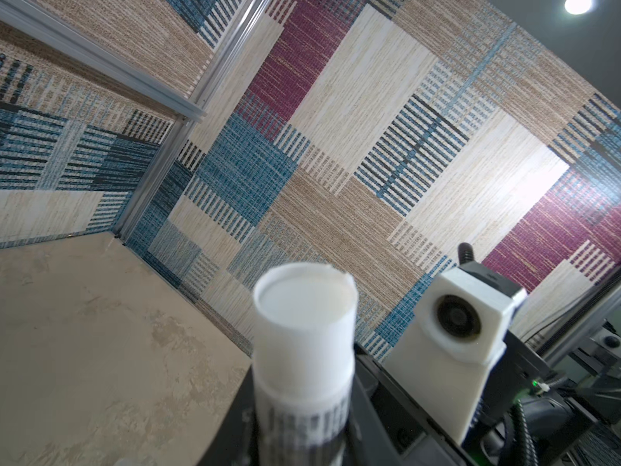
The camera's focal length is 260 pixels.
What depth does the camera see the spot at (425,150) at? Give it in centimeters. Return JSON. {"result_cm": 60.9}
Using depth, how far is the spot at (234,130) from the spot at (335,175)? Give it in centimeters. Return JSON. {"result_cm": 28.1}
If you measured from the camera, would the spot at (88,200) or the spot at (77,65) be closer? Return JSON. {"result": "spot at (77,65)"}
